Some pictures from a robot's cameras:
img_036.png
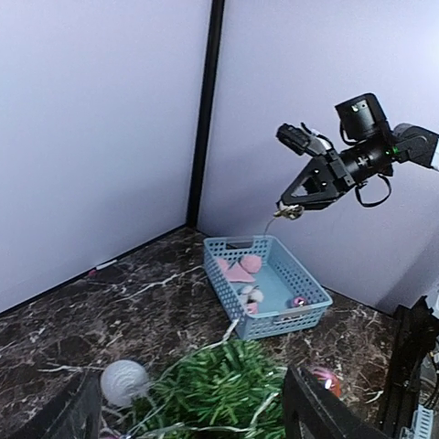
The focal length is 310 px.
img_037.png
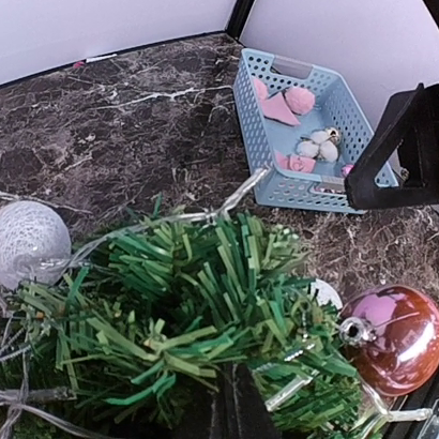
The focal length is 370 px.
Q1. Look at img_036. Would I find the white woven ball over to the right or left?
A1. Left

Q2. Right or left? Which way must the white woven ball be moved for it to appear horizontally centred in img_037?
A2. Right

